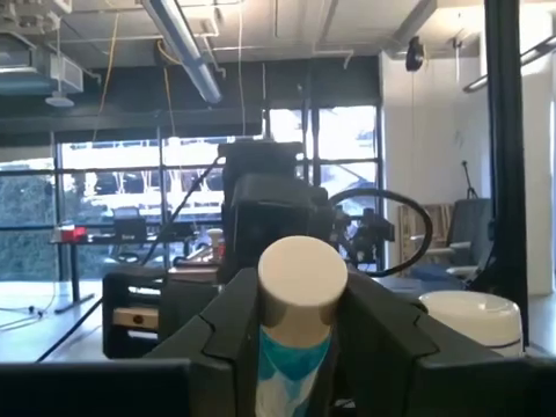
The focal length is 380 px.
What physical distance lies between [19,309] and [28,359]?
1287 mm

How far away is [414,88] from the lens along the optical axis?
4290 millimetres

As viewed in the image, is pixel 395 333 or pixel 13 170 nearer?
pixel 395 333

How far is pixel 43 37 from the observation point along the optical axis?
3.764 meters

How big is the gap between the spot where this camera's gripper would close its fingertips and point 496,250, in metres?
0.541

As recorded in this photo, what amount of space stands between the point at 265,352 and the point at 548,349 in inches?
130.11

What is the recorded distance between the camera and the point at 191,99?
4.369 meters

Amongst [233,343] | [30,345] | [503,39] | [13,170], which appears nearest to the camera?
[233,343]

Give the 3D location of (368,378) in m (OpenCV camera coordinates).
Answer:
(0.018, 0.035, 0.076)

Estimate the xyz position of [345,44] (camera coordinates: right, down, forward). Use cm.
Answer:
(76.1, -185.0, 426.3)

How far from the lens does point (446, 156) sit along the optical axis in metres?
4.235

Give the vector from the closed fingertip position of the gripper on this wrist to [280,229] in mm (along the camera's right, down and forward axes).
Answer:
(-5, -8, 105)

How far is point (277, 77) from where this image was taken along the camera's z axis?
4.414 metres

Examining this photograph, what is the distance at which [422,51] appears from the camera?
4.229 meters

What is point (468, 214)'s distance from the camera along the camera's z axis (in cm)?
294.1

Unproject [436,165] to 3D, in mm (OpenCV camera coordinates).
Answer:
(1759, -485, 4237)

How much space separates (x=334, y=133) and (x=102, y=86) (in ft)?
9.130

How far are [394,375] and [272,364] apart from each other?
0.151 feet

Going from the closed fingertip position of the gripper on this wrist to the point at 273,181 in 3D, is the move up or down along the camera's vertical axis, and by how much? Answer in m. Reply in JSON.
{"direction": "up", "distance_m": 0.036}

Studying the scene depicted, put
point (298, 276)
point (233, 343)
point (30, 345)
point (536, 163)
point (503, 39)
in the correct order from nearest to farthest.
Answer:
point (233, 343)
point (298, 276)
point (503, 39)
point (30, 345)
point (536, 163)

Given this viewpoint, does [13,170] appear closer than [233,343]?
No

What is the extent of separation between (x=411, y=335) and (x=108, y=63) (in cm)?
499.6

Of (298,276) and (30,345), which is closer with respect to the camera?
(298,276)

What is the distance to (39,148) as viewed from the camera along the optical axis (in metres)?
4.323

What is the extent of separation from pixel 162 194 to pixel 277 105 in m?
1.692

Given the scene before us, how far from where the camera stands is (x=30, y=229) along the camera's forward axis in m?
4.327

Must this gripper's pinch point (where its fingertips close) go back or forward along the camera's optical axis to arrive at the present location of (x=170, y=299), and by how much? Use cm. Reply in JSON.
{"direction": "forward", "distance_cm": 8.5}
